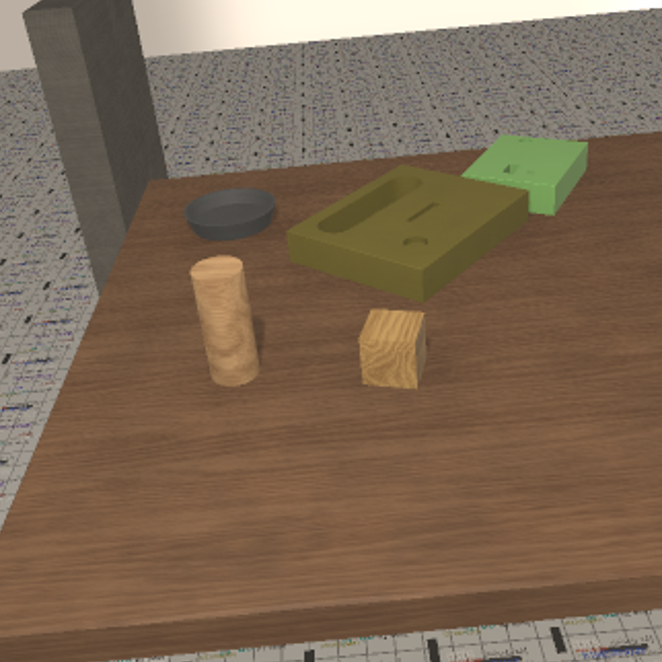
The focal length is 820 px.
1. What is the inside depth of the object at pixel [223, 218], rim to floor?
1.4 centimeters.
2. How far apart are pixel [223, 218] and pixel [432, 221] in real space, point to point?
22.4 centimeters.
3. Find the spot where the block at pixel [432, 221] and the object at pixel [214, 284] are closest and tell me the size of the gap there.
13.2 centimeters.
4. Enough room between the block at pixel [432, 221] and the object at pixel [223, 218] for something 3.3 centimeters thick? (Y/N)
Y.
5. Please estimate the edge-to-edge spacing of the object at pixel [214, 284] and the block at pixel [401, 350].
7.8 centimeters.
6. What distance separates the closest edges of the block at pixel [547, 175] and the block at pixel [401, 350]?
25.9 centimeters.
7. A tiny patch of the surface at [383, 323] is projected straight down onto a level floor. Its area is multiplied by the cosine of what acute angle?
0 deg.
